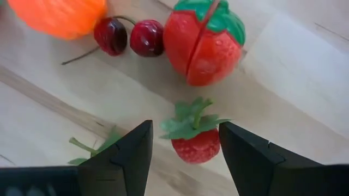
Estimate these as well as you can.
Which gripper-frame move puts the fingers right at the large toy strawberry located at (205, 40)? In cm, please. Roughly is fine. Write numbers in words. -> right zero centimetres / up five centimetres / back one centimetre
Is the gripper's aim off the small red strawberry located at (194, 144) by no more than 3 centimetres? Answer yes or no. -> yes
